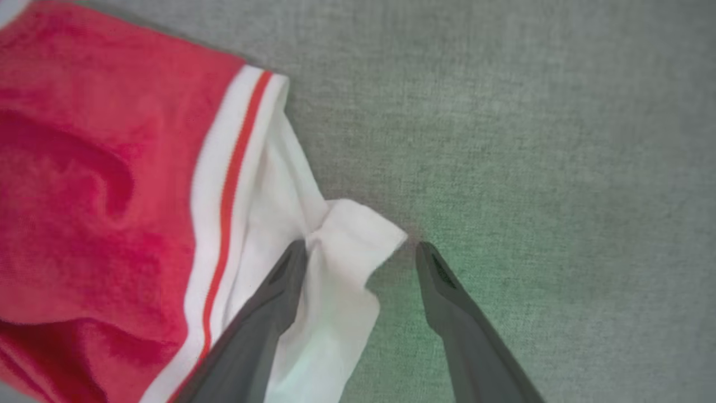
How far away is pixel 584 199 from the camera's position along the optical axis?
0.340ft

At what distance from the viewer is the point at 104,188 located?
93 mm

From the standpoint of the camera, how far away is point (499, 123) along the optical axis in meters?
0.099

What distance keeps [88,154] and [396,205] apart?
111mm

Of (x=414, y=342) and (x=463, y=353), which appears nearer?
(x=463, y=353)

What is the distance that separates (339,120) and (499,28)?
0.214 ft

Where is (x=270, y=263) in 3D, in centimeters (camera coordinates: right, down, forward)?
(-3.1, 2.2, 9.8)

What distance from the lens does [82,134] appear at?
92 mm

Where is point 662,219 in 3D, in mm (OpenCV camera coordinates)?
(125, 7, 107)

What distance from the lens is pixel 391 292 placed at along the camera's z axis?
106 millimetres

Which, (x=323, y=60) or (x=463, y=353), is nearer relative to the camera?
(x=463, y=353)

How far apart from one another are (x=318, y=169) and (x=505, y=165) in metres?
0.069

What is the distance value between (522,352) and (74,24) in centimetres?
20.5

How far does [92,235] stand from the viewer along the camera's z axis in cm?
9.6

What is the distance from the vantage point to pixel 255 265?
0.099 m

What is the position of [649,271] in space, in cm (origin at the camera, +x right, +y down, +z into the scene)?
(12.2, 2.9, 10.9)

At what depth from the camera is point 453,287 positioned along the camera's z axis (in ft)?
0.271

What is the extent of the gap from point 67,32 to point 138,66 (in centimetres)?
2.8

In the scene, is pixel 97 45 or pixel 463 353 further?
pixel 97 45

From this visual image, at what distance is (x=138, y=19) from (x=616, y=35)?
6.77 inches

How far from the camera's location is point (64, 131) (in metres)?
0.092
